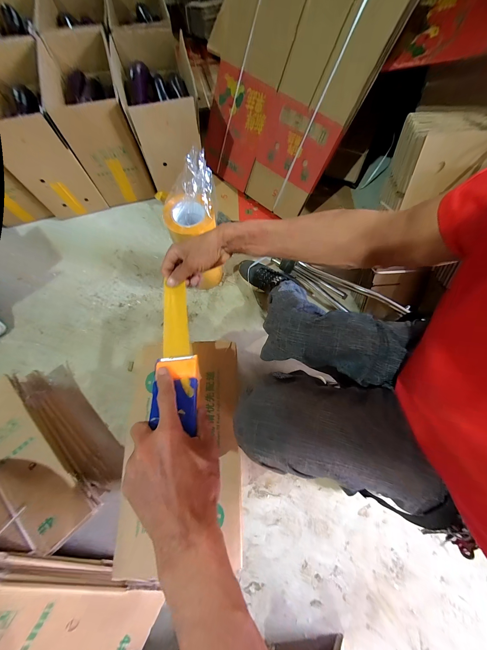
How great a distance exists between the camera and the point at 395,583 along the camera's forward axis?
2.021ft

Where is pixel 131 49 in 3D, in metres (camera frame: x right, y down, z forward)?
(-0.367, -0.902, 0.749)

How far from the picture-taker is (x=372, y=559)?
63.0 cm

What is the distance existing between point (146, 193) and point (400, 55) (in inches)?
34.78

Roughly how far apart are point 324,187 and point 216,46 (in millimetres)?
824

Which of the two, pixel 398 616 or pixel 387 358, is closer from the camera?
pixel 387 358

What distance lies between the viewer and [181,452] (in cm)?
23.1

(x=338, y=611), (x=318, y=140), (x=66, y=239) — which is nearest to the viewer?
(x=338, y=611)

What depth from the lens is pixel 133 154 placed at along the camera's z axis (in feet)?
2.498

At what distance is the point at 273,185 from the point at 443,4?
0.577 m

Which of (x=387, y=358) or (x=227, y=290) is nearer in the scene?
(x=387, y=358)

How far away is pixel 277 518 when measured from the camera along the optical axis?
634mm

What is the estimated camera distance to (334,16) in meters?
0.685

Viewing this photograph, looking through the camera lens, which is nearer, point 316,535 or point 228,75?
point 316,535

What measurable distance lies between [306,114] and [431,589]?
4.668ft

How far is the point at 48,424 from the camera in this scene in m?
0.603

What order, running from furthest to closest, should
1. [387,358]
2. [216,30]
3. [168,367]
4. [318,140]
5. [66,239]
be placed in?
[216,30] > [66,239] > [318,140] > [387,358] > [168,367]

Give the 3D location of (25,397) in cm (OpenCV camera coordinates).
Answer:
(-58.1, 19.4, 60.7)

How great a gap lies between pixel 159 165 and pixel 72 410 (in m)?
0.852

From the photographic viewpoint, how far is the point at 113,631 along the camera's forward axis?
0.406 meters

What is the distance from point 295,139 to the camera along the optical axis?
775mm

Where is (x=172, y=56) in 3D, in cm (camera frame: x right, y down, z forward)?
(-24.5, -93.0, 79.1)

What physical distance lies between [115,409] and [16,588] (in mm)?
363
